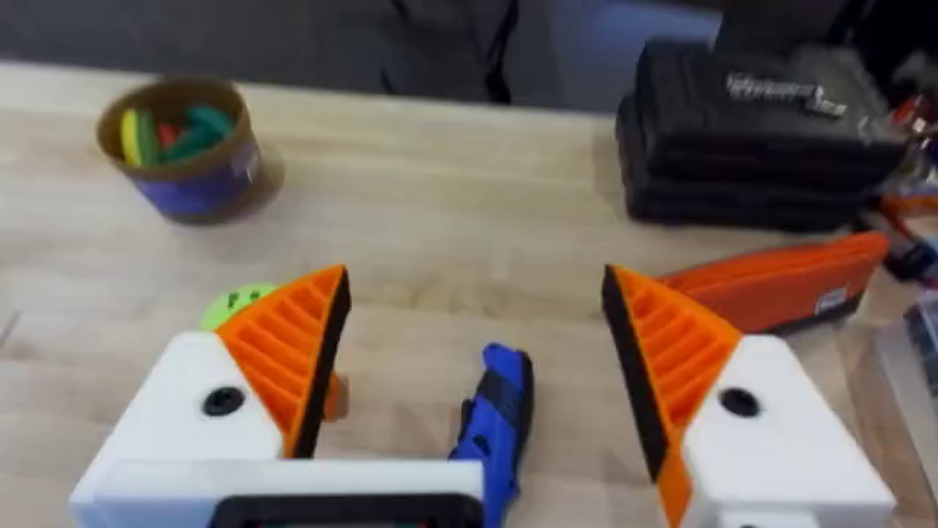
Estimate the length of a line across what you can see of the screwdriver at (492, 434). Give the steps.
Physical span: about 5.0 cm
Opposite edges: (460, 429), (525, 441)
Span in pixels = sqrt((525 - 460)^2 + (441 - 429)^2) = 66 px
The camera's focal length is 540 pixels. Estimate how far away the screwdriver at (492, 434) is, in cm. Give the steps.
Depth = focal length * physical span / span in pixels = 540 * 5.0 / 66 = 40.9 cm
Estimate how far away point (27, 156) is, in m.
0.616
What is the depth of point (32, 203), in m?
0.575
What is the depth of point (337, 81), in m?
1.997
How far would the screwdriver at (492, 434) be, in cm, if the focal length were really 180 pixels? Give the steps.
Depth = focal length * physical span / span in pixels = 180 * 5.0 / 66 = 13.6 cm
